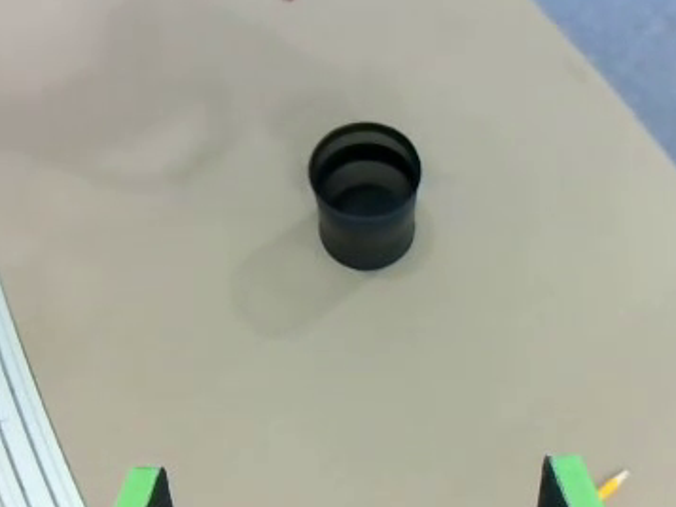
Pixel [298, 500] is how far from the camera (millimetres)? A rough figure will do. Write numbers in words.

Five hundred one millimetres.

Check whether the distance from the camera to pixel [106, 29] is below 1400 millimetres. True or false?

True.

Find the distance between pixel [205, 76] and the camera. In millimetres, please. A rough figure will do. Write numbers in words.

Six hundred sixty-three millimetres.

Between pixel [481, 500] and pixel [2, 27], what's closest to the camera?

Pixel [481, 500].

